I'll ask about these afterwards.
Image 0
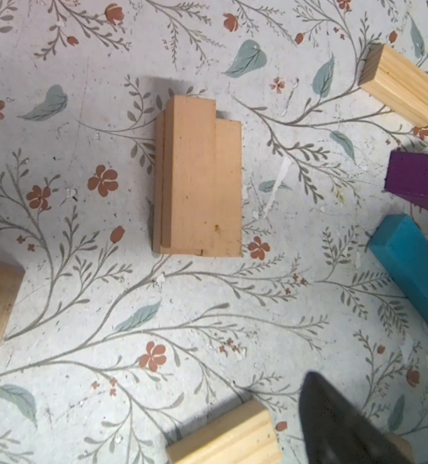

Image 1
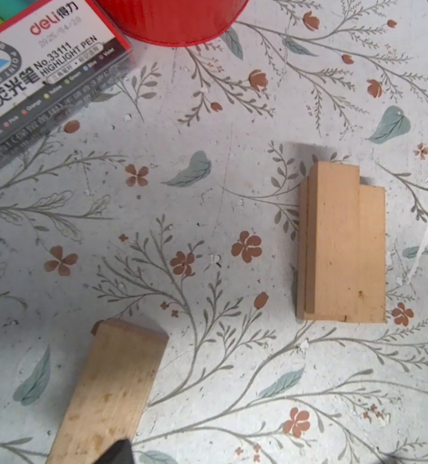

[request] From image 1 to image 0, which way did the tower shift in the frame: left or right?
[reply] Left.
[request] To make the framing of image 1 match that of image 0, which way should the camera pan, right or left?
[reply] Right.
